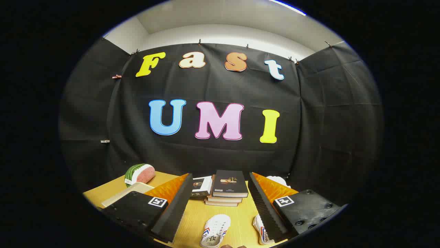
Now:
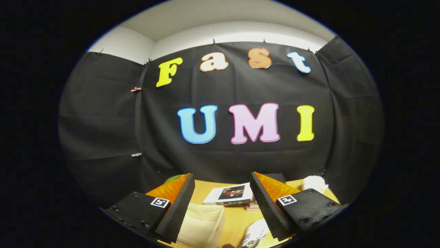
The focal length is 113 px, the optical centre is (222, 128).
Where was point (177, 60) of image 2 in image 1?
[161, 54]
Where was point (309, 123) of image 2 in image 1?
[273, 127]
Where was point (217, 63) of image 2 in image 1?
[195, 62]
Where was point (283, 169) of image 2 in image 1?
[243, 168]
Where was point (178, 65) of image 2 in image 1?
[160, 59]
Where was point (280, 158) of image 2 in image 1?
[240, 156]
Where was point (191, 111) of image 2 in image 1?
[162, 103]
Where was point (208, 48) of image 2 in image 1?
[192, 46]
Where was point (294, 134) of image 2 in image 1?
[257, 136]
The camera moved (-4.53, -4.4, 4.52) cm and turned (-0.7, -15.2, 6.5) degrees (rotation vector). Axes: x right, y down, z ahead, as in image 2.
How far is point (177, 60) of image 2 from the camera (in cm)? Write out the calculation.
In image 1: (161, 54)
Lens distortion: too large to triangulate
Depth ≈ 90.9 cm
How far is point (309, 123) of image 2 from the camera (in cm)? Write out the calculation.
In image 1: (273, 127)
Lens distortion: too large to triangulate
Depth ≈ 70.7 cm
